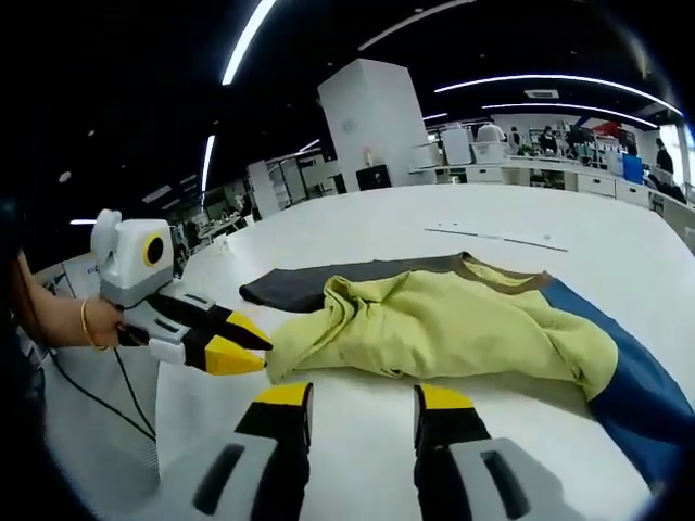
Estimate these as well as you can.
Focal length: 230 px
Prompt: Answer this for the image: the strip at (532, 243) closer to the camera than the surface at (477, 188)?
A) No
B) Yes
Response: B)

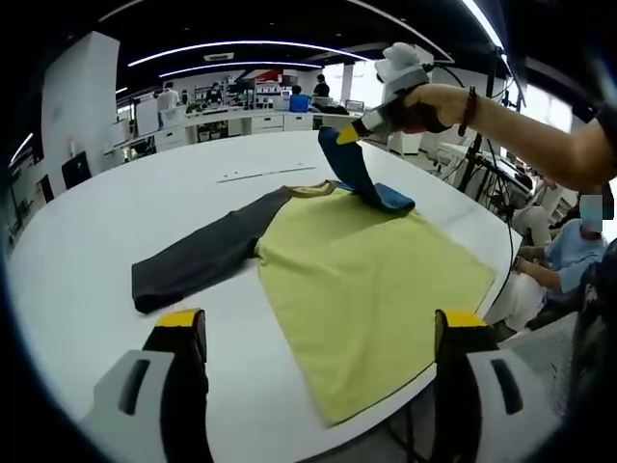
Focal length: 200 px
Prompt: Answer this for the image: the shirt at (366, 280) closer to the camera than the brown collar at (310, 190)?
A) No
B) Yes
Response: B)

